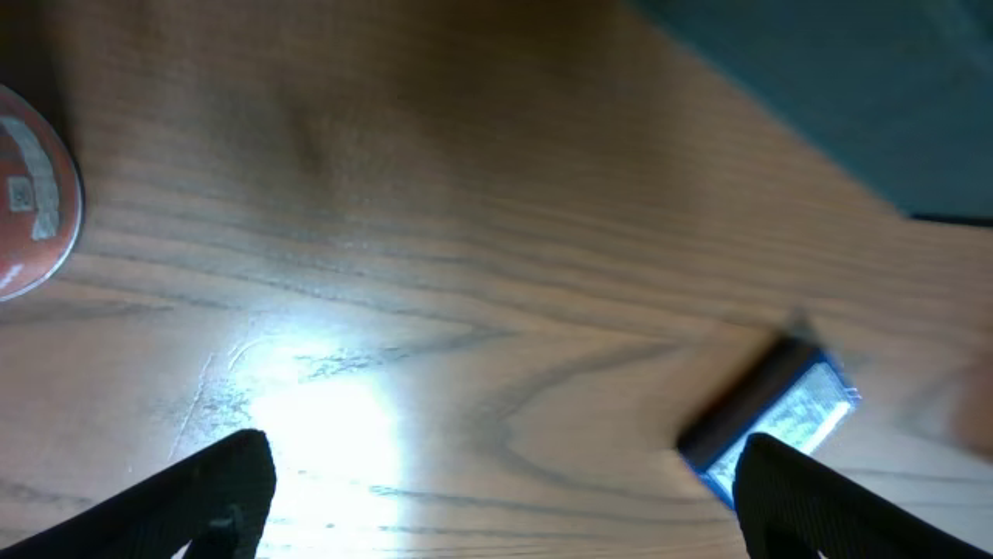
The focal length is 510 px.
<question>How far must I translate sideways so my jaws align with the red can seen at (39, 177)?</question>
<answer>12.0 centimeters left or so.</answer>
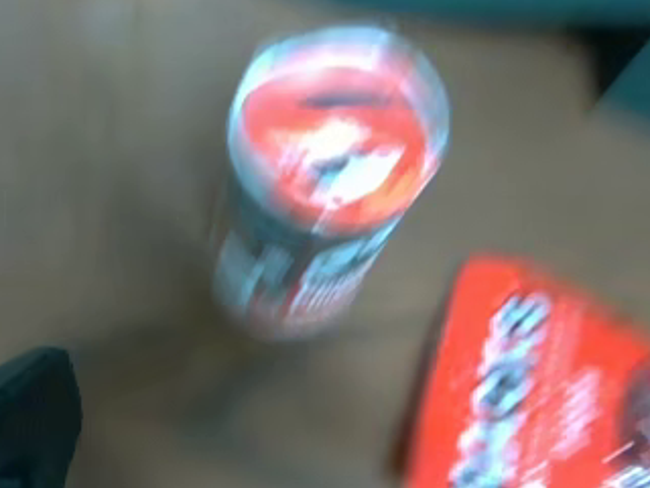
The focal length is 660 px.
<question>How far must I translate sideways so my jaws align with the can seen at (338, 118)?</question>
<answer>1.2 centimeters left or so.</answer>
